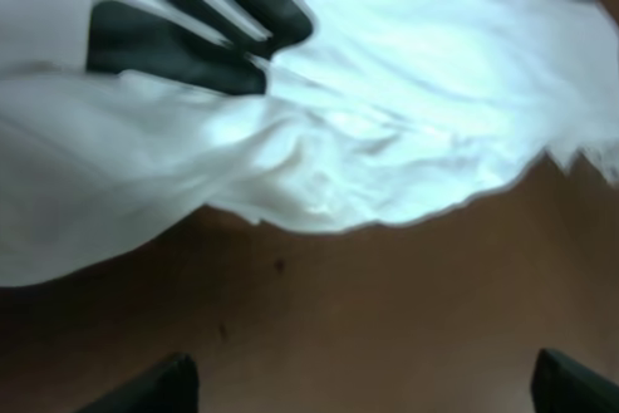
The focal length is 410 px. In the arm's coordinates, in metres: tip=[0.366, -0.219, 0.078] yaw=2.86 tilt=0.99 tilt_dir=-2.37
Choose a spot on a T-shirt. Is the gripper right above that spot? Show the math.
T-shirt: pixel (328, 126)
Spot straight below the gripper: (221, 372)
Offset right in the picture: about 0.041 m
Offset up in the picture: about 0.128 m
Picture right, in the arm's axes = (cos(yaw), sin(yaw)) = (cos(2.86), sin(2.86)) = (-0.961, 0.278)
Picture up, in the arm's axes = (-sin(yaw), cos(yaw)) = (-0.278, -0.961)
Move = offset right * picture right + offset up * picture up = 0.041 * (-0.961, 0.278) + 0.128 * (-0.278, -0.961) = (-0.075, -0.112) m
New position = tip + move = (0.366, -0.219) + (-0.075, -0.112) = (0.291, -0.331) m
Distance to move = sqrt((-0.075)^2 + (-0.112)^2) = 0.135 m
Lined up (within 0.02 m)? 0.135 >= 0.02, so no
